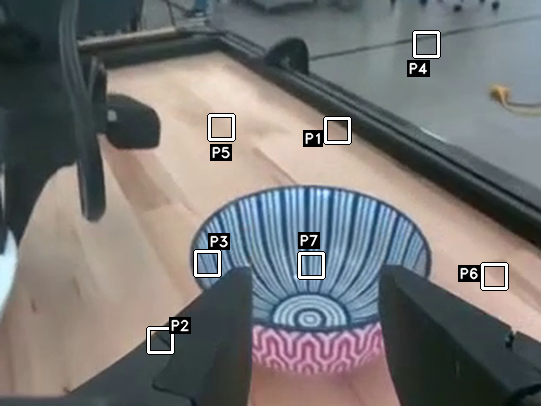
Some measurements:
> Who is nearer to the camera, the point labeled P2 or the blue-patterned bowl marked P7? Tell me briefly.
The point labeled P2 sits closer.
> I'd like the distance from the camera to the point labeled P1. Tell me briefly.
About 0.519 m.
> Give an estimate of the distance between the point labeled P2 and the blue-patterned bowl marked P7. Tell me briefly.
~0.244 m
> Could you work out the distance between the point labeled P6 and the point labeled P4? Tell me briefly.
It comes to 3.859 m.
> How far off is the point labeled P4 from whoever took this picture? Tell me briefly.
It's 3.845 m away.
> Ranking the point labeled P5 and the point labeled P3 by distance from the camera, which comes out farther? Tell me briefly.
That would be the point labeled P5.
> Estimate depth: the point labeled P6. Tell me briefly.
Depth: 0.324 m.
